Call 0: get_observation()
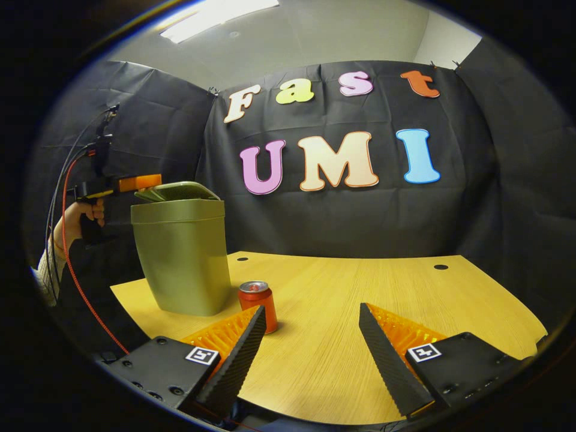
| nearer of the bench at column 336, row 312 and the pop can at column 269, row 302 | the pop can |
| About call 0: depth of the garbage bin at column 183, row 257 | 33.6cm |
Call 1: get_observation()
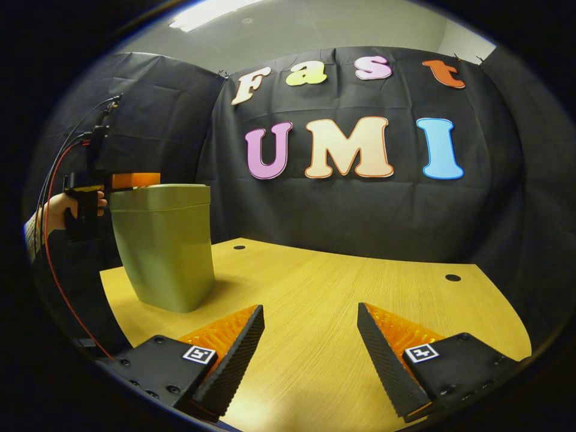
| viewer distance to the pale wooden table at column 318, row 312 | 34.2cm |
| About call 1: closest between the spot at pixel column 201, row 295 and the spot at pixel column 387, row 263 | the spot at pixel column 201, row 295 |
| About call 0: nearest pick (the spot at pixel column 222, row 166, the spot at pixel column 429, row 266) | the spot at pixel column 429, row 266 |
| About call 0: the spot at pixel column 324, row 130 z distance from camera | 82.4cm |
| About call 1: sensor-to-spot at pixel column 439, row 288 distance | 36.5cm |
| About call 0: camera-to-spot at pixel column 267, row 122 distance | 96.5cm |
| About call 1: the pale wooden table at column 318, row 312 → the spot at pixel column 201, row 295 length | 26.2cm |
